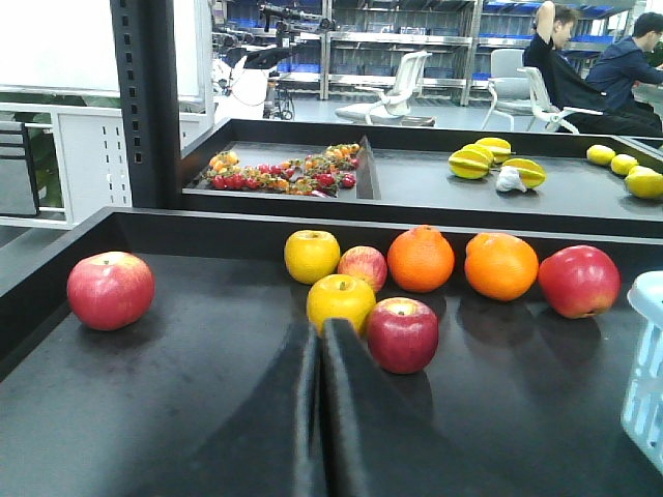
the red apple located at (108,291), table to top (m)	0.083
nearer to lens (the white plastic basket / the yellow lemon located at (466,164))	white plastic basket
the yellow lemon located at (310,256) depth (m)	0.714
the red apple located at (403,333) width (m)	0.077
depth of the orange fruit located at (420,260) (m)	0.704
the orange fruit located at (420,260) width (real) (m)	0.092
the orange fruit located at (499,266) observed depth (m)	0.689
